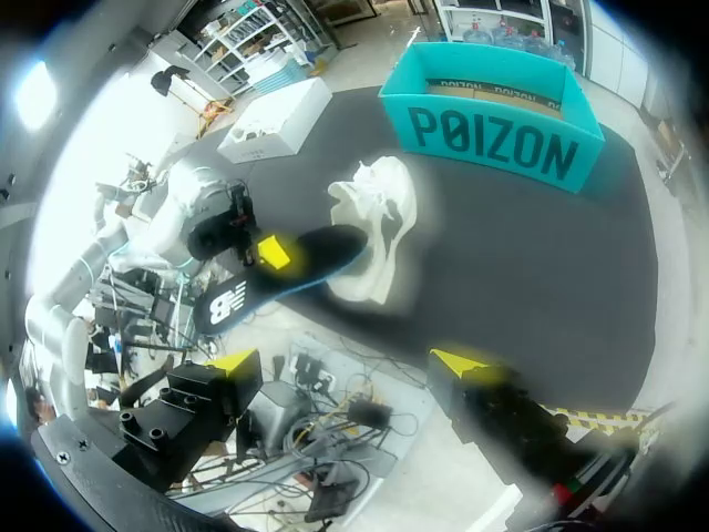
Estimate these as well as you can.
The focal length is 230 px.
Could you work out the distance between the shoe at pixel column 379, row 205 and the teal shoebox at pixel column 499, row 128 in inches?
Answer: around 9.8 inches
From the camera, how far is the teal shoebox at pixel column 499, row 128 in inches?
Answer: around 10.5 inches
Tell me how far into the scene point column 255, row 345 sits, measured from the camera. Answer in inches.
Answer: around 57.8 inches
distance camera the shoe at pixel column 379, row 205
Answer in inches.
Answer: around 13.9 inches
